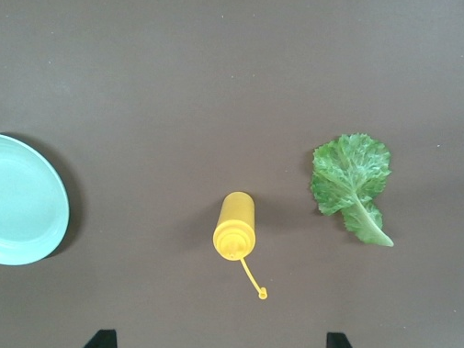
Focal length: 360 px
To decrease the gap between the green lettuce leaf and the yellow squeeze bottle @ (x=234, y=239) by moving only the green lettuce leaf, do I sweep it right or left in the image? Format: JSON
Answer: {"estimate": "left"}
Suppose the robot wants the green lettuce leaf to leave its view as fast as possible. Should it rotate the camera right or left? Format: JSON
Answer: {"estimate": "left"}
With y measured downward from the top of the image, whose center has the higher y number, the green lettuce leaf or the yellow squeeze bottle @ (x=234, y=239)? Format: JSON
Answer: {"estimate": "the yellow squeeze bottle"}
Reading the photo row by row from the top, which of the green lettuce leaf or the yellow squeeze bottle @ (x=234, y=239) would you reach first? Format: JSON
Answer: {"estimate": "the green lettuce leaf"}
